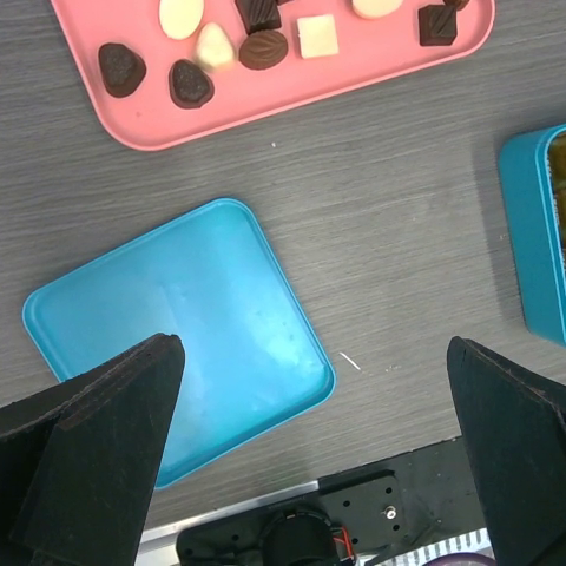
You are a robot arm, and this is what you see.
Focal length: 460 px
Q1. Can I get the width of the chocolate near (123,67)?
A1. about 2.9 centimetres

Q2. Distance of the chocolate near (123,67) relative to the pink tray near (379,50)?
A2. about 18.6 centimetres

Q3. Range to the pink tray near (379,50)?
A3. about 35.3 centimetres

